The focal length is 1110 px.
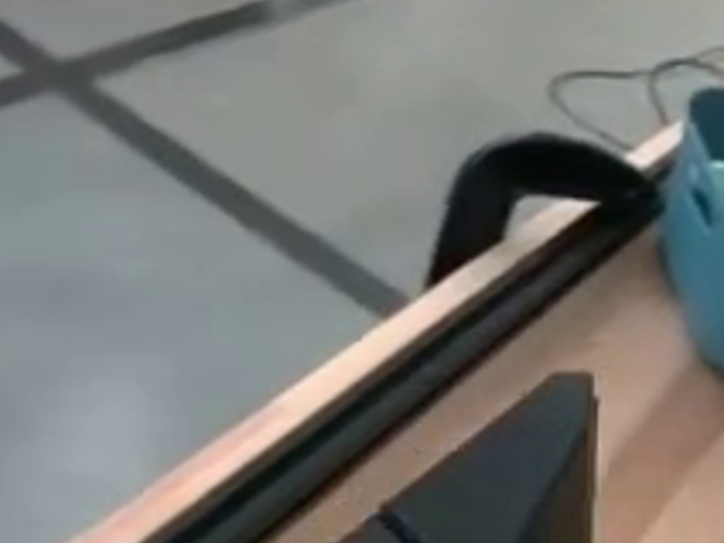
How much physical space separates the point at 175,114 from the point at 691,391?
1.755 metres

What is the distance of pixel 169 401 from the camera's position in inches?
62.54

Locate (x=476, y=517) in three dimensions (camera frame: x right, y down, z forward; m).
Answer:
(0.008, 0.017, 0.075)

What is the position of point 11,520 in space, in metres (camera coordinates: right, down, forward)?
(-0.388, 0.288, 1.418)

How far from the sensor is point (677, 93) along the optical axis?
8.204 feet

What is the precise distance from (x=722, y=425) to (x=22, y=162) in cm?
165.7

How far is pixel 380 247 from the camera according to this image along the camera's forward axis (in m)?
1.914

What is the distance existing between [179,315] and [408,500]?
166.0 cm

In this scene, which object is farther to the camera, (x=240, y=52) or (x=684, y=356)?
(x=240, y=52)

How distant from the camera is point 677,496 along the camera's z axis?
423mm

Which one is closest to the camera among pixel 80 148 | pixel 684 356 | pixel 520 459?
pixel 520 459

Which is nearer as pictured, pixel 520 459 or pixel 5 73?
pixel 520 459

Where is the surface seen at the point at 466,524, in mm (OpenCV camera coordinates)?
(7, 17, 74)

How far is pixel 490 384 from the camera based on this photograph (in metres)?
0.459

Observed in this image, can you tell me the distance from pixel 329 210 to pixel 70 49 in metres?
0.617

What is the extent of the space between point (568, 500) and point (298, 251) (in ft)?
5.880

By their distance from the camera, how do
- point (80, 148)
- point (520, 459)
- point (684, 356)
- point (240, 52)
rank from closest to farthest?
point (520, 459) → point (684, 356) → point (80, 148) → point (240, 52)

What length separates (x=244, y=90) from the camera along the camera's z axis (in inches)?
87.76

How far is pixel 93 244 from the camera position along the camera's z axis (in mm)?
1819

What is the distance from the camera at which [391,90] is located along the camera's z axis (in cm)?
232.0

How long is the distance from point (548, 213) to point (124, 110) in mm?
1664

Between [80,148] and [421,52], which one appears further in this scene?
[421,52]

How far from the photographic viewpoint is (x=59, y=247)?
180.0 centimetres
